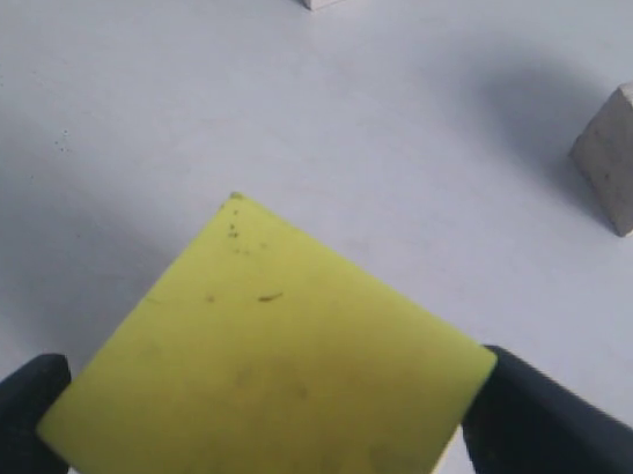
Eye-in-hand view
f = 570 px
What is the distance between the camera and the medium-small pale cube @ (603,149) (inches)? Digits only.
9.9
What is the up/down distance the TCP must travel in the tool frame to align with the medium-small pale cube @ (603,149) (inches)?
up 0.8
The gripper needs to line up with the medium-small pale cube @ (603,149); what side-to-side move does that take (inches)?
right 5.9
